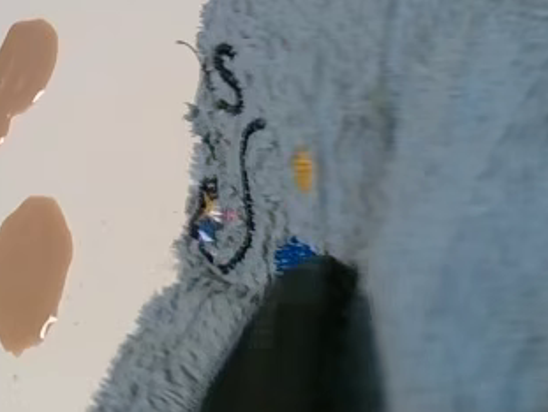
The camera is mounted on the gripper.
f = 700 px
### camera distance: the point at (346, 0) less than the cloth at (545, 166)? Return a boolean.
false

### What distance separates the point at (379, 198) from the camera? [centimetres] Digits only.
12.0

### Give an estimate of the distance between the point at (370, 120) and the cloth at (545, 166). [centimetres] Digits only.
3.9

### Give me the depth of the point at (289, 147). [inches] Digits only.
5.5

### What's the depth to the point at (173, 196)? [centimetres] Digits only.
17.8

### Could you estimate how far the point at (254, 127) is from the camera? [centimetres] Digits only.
14.7

